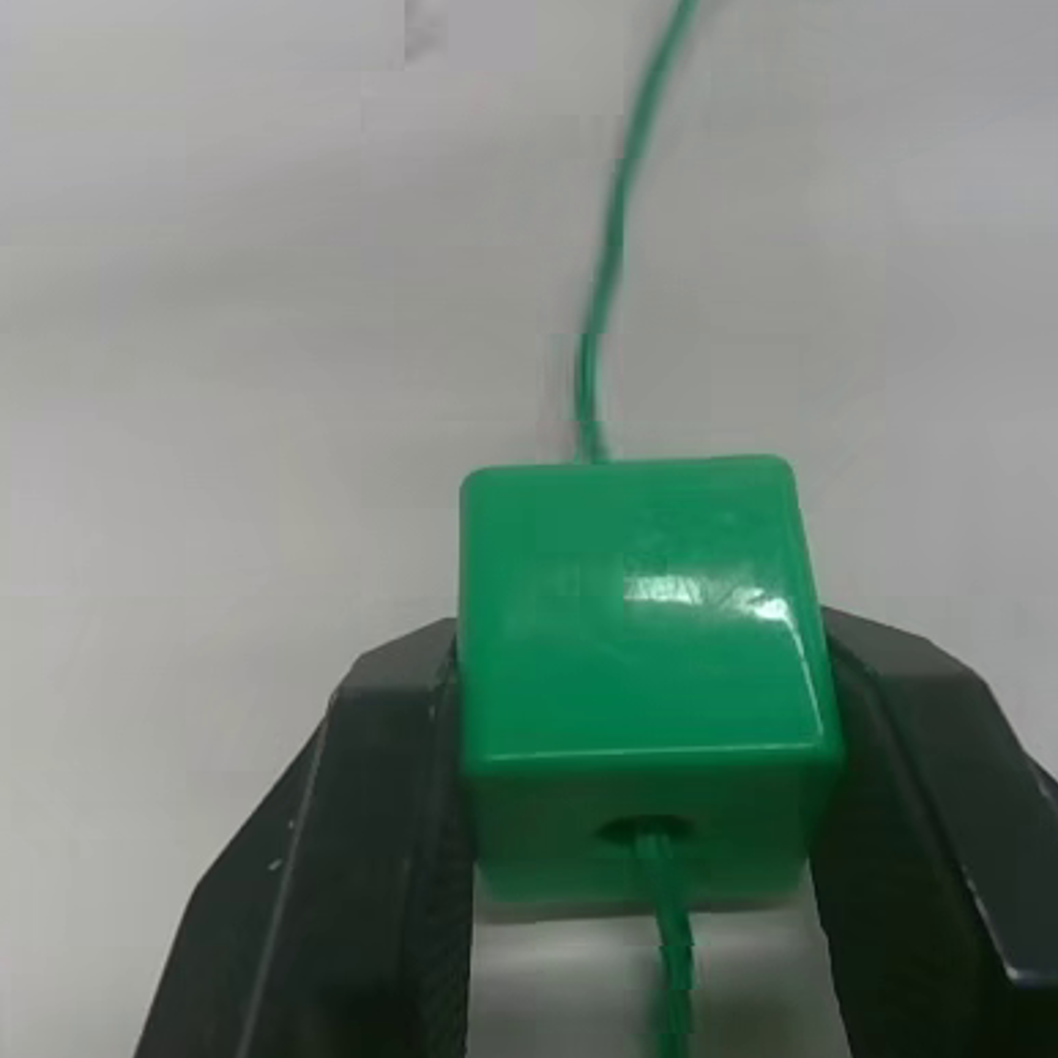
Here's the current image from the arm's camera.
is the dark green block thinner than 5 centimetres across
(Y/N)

Y

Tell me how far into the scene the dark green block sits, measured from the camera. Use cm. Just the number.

7.9

